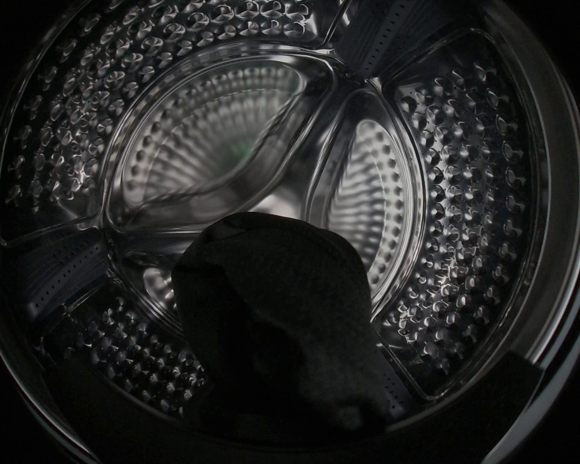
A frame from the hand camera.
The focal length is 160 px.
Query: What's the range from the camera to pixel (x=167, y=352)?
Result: Around 16 cm.
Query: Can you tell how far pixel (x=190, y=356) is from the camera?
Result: It's roughly 17 cm from the lens.
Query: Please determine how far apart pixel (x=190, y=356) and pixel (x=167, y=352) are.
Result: Best guess: 4 cm.
